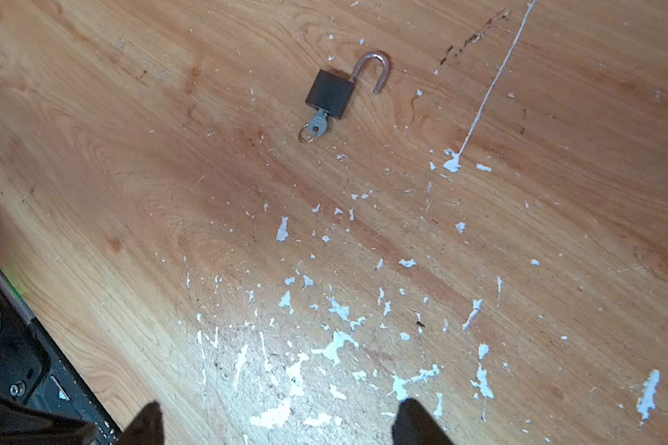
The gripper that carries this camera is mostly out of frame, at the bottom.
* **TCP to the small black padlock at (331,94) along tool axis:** 10.0in
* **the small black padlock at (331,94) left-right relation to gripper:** right
